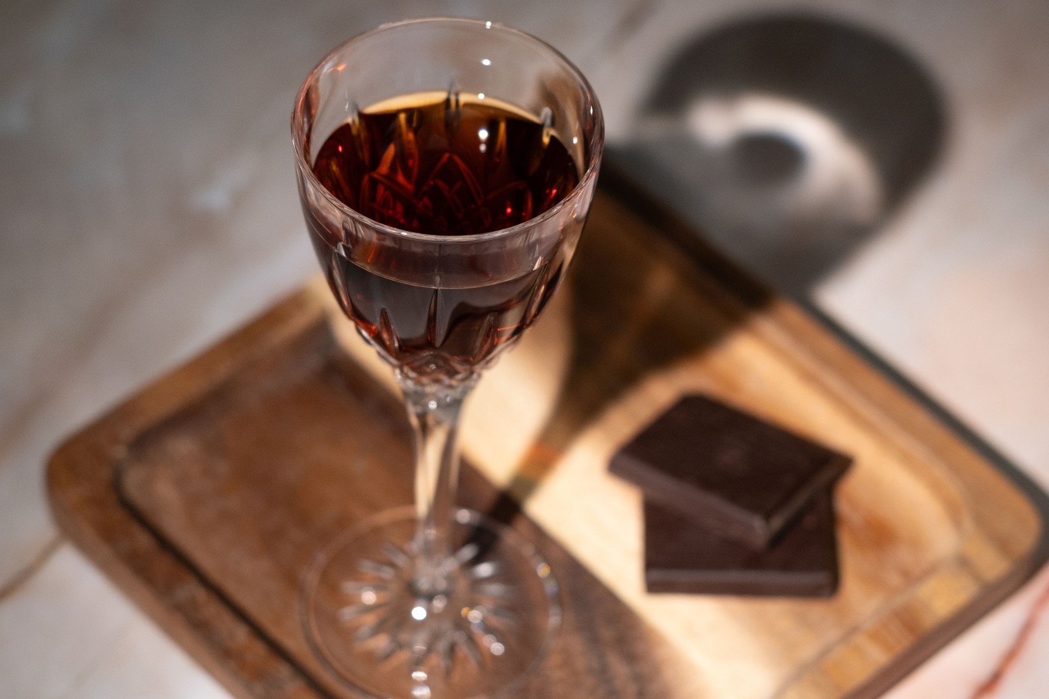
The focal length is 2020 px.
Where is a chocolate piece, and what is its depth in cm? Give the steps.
Pixel: (727, 469)
Opposite edges: (620, 450), (824, 488)
Span in the image = √((824 - 620)² + (488 - 450)²) = 208 px
Physical span ≈ 5.0 cm
Distance = focal length × physical span / span in the image = 2020 × 5.0 / 208 = 48.6 cm
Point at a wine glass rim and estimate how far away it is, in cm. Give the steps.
Pixel: (433, 237)
Opposite edges: (290, 128), (601, 140)
Span in the image = √((601 - 290)² + (140 - 128)²) = 311 px
Physical span ≈ 6.1 cm
Distance = focal length × physical span / span in the image = 2020 × 6.1 / 311 = 39.6 cm
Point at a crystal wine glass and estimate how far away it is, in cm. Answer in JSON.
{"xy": [438, 305], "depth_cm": 39.5}
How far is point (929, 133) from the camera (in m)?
0.62
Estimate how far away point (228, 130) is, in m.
0.61
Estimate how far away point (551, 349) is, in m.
0.53
